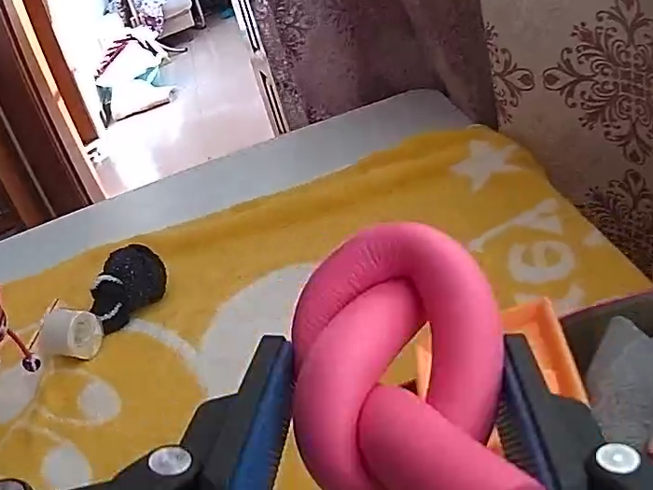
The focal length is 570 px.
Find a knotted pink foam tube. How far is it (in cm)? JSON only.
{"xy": [389, 454], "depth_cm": 8.8}
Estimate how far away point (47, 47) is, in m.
2.415
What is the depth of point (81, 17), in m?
3.154
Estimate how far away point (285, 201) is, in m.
0.513
